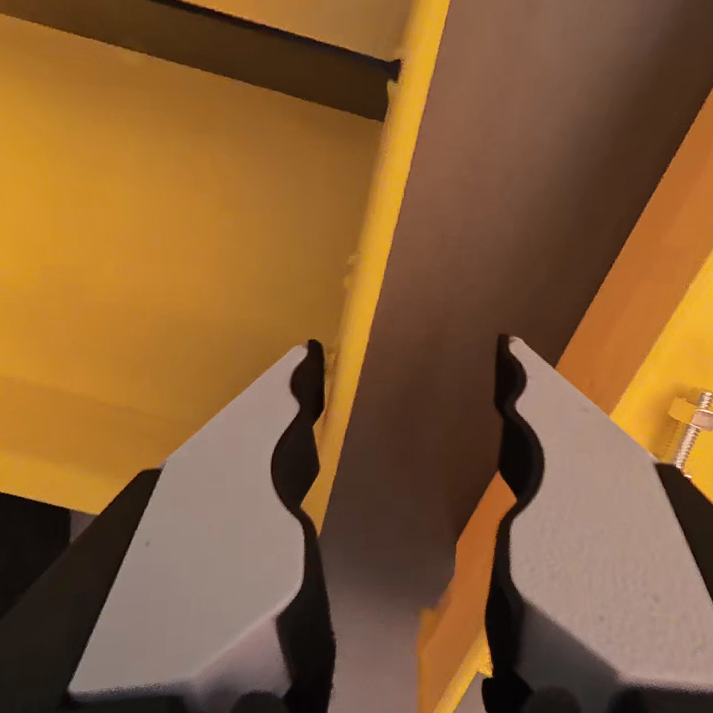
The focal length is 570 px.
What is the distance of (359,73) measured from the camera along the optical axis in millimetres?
153

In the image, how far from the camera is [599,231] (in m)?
0.20

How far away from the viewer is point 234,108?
21.4 cm

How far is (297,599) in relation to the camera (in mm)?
71

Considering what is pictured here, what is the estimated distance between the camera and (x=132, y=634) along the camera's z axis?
0.07m

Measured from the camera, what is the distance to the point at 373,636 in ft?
0.83

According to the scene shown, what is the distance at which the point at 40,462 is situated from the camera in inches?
7.82

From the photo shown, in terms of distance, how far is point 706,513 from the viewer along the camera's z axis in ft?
0.25
